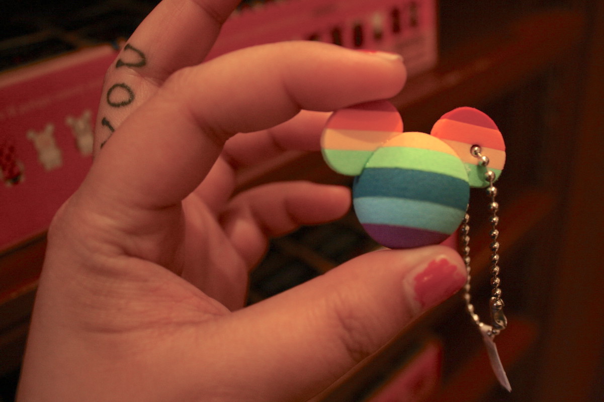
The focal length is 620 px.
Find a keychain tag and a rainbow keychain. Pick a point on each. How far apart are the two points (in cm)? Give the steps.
Keychain tag: at (495, 357), depth ≈ 16.9 cm
Rainbow keychain: at (423, 185), depth ≈ 14.8 cm
Difference across the image ≈ 5.3 cm
Depth difference = 16.9 − 14.8 = 2.1 cm
Total distance = √(difference across the image² + depth difference²) = √(5.3² + 2.1²) = 5.7 cm
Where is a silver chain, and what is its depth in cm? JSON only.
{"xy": [494, 258], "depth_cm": 15.9}
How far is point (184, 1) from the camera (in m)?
0.183
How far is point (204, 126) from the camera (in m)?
0.157
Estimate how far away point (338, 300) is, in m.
0.153
